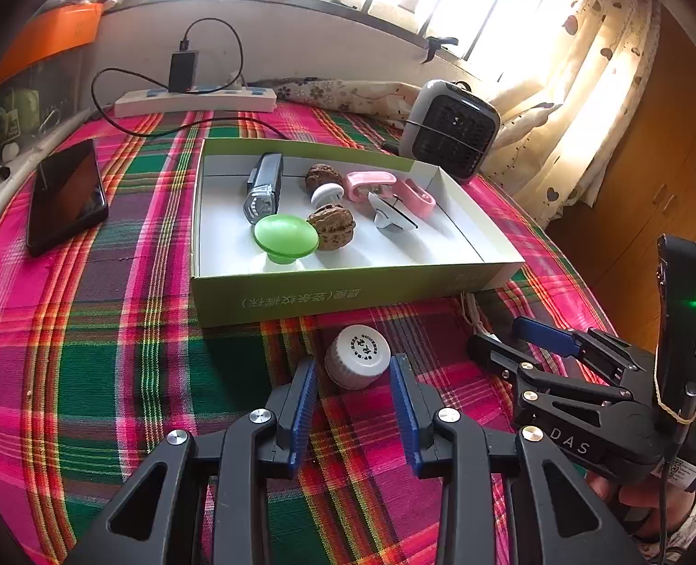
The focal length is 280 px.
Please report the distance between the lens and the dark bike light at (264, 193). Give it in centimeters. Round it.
It's 16 centimeters away.

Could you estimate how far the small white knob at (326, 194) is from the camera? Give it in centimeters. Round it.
Around 19 centimeters.

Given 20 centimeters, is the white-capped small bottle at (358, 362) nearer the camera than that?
yes

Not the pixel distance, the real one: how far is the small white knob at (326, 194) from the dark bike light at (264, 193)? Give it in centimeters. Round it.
About 5 centimeters, straight-line.

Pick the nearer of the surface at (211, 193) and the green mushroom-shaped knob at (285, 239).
Closer: the green mushroom-shaped knob at (285, 239)

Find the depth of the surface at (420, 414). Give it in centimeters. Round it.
Roughly 8 centimeters from the viewpoint.

